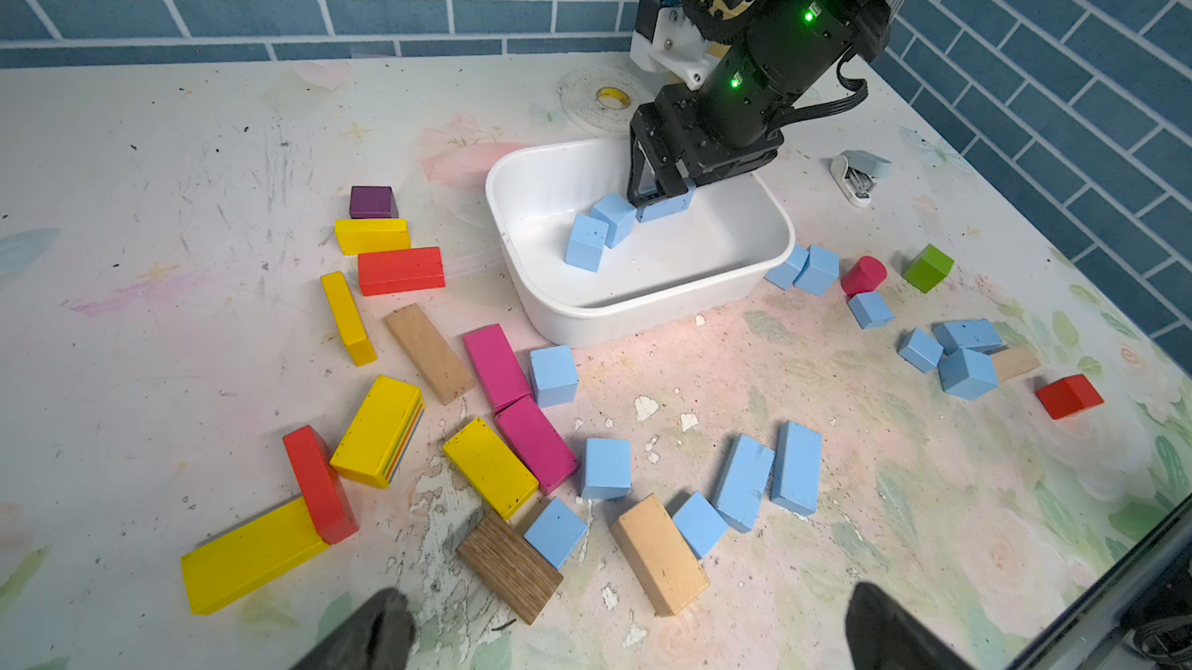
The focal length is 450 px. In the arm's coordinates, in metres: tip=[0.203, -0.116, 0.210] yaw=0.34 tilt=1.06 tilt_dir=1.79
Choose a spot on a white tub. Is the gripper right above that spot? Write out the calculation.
White tub: pixel (652, 316)
Spot straight below the gripper: (550, 626)
Error right in the image ≈ 0.059 m
Error up in the image ≈ 0.194 m
Image right, in the arm's axes = (cos(yaw), sin(yaw)) = (cos(0.34), sin(0.34)) = (0.943, 0.333)
Image up, in the arm's axes = (-sin(yaw), cos(yaw)) = (-0.333, 0.943)
Move = error right * image right + error up * image up = 0.059 * (0.943, 0.333) + 0.194 * (-0.333, 0.943) = (-0.009, 0.203) m
Target = tip + move = (0.203, -0.116) + (-0.009, 0.203) = (0.194, 0.087) m
Distance to move = sqrt((-0.009)^2 + 0.203^2) = 0.203 m
Lined up (within 0.02 m)? 0.203 >= 0.02, so no
